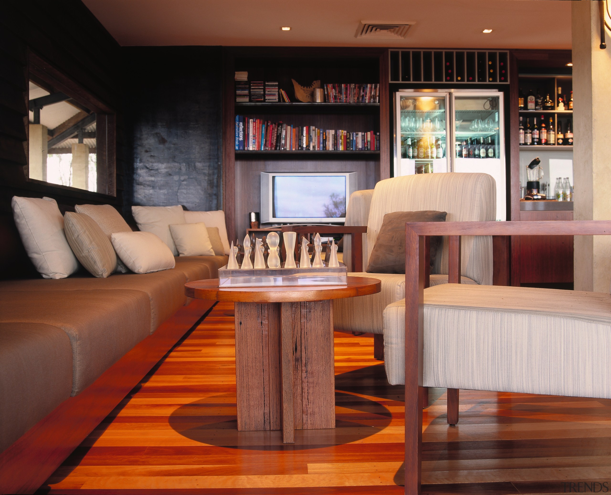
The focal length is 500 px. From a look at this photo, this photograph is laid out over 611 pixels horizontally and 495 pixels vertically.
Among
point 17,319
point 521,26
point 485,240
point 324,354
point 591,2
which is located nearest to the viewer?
point 17,319

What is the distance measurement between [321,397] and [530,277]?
4.05 m

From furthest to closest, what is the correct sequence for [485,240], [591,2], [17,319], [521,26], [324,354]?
[521,26] → [591,2] → [485,240] → [324,354] → [17,319]

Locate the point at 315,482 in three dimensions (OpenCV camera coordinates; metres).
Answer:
(0.03, 0.58, 1.22)

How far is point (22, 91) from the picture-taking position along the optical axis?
9.70ft

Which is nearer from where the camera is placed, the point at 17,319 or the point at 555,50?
the point at 17,319

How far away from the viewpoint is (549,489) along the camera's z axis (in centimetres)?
117

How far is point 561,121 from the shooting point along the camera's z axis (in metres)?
5.50

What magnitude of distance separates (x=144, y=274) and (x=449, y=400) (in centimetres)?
167

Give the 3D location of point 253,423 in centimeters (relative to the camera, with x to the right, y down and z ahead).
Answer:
(-16, 56, 158)

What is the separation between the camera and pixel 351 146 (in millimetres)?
5203

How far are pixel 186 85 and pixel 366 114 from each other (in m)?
1.94

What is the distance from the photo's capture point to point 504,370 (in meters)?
1.08

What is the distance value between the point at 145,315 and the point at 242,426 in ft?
2.15

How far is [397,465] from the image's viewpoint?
1310mm

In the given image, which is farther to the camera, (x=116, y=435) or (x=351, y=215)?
(x=351, y=215)

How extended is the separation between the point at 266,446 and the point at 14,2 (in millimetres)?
2911

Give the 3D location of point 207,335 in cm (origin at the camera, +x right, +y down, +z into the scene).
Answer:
(-62, 56, 314)

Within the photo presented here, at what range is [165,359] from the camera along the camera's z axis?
253 centimetres

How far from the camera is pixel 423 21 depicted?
448 cm

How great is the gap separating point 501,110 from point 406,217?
352cm

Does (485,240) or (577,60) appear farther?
(577,60)

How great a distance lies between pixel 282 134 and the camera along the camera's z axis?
203 inches
